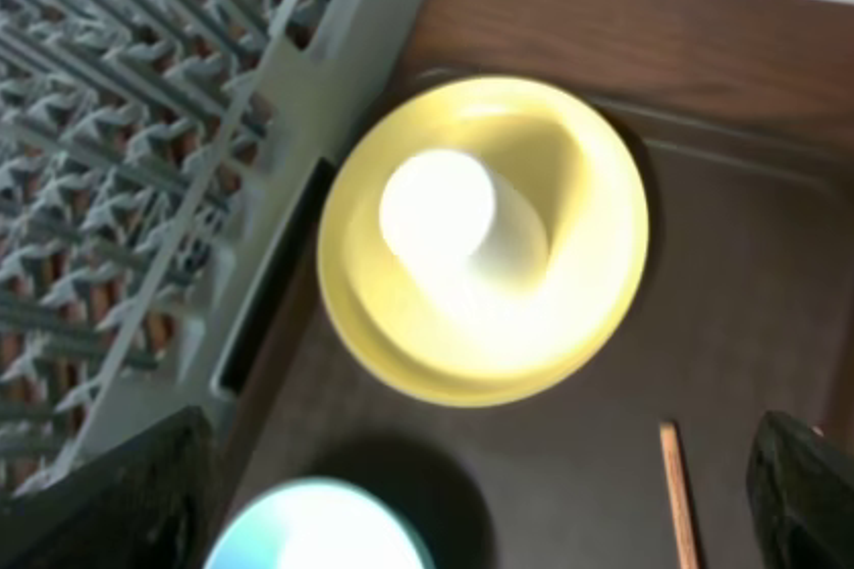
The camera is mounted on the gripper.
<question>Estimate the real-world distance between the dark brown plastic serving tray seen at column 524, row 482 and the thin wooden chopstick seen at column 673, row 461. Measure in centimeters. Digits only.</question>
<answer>7.3</answer>
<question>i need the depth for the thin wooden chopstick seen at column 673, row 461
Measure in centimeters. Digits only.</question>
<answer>31.0</answer>
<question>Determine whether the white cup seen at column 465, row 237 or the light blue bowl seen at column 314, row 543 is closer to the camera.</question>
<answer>white cup</answer>
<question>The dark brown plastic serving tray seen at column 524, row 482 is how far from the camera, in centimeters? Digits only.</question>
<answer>33.0</answer>
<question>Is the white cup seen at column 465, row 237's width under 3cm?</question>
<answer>no</answer>
